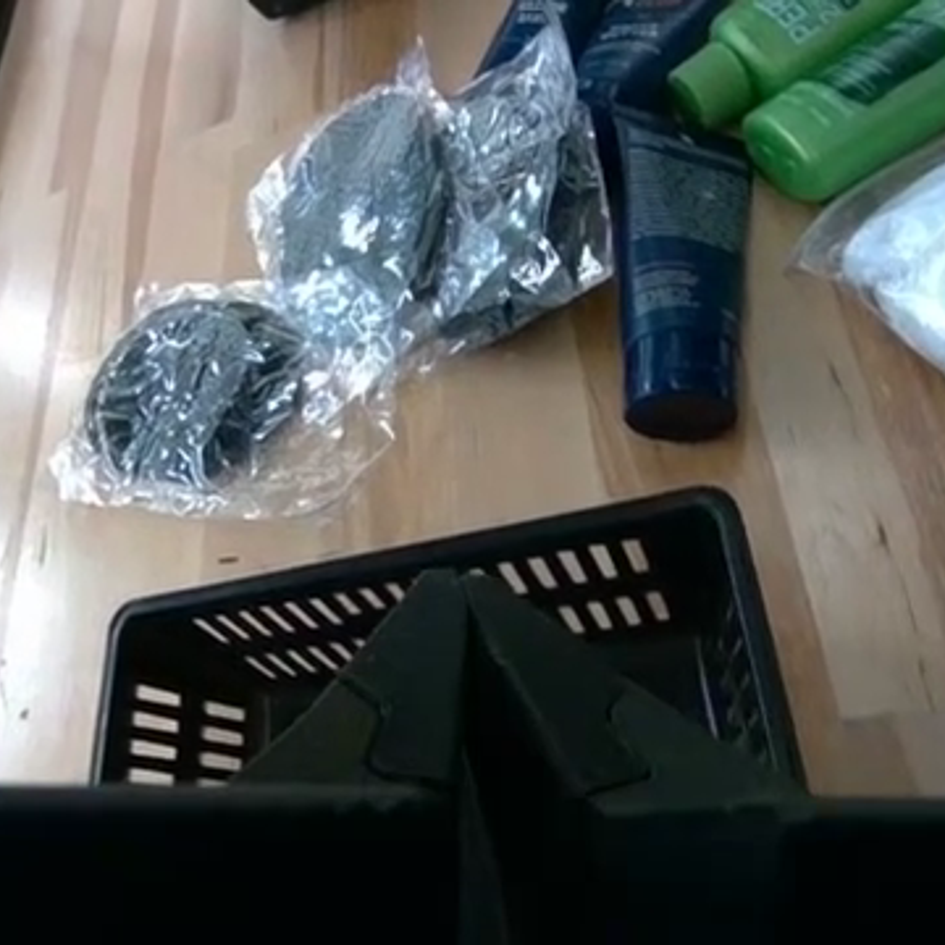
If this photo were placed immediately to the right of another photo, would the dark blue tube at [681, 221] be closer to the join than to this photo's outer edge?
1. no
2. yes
1.
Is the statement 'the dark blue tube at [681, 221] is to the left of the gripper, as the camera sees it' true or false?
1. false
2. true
1.
